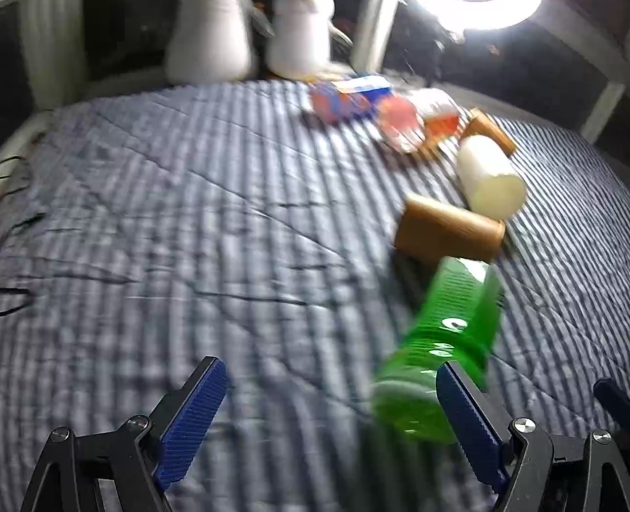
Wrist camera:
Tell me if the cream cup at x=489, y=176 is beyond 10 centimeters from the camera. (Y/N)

Y

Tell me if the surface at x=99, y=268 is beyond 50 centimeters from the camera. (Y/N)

N

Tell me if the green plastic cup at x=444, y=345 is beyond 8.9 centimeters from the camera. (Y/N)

Y

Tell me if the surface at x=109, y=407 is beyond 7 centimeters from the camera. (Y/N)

Y

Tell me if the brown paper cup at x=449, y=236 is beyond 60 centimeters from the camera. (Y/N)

N

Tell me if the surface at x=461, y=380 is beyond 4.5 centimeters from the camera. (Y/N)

Y

